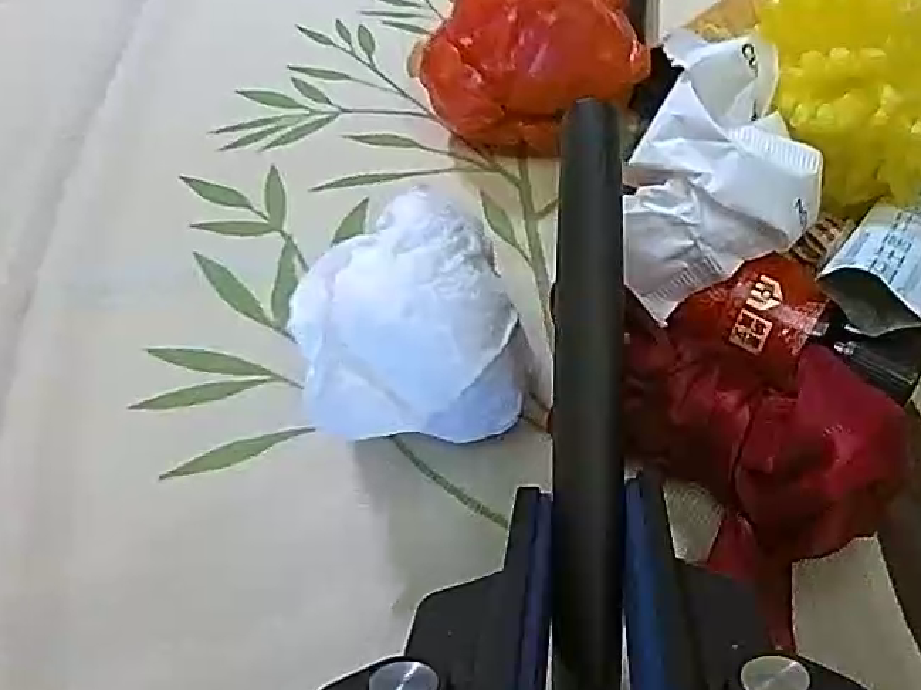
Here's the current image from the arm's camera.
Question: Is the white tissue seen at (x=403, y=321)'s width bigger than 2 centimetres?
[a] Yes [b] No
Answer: [a]

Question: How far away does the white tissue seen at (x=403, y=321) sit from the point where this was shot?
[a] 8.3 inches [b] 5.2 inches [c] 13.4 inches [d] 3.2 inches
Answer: [b]

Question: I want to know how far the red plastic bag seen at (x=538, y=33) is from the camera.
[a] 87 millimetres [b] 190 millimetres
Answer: [b]

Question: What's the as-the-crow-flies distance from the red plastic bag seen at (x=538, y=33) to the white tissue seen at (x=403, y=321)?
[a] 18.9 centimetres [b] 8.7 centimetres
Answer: [b]

